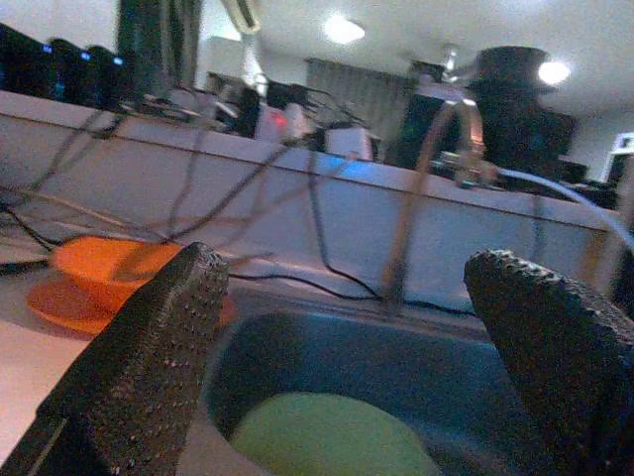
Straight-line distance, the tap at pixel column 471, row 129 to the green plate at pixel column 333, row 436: 38 cm.
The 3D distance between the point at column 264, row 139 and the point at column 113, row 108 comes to 27 cm.
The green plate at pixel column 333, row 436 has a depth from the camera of 46 cm.
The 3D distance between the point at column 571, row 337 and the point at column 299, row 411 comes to 48 cm.
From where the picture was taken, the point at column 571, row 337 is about 7 cm away.
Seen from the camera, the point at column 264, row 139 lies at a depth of 68 cm.
